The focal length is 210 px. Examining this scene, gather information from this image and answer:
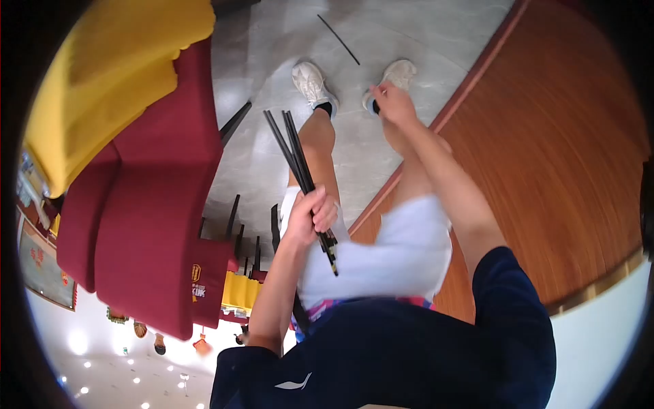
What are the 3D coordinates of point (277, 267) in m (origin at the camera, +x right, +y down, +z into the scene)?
(-0.115, 0.109, 0.371)

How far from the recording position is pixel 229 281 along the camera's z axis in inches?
61.57

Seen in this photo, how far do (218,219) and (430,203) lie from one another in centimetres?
183.5

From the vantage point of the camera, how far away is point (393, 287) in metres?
0.43

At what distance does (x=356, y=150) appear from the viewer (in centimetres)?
111.4

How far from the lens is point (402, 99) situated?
1.268ft

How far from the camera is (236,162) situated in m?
1.16

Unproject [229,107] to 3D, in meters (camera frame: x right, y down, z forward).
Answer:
(-0.517, -0.484, 0.809)

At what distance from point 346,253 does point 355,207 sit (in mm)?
1169

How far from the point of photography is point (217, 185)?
134.0 centimetres

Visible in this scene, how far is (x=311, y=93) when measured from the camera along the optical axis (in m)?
0.71

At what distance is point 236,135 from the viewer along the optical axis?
988 mm

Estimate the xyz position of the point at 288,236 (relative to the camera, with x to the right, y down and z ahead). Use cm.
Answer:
(-8.8, 4.9, 36.2)

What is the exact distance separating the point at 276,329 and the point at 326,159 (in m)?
0.39

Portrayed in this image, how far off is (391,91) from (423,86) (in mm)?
498

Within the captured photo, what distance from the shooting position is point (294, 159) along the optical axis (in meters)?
0.31
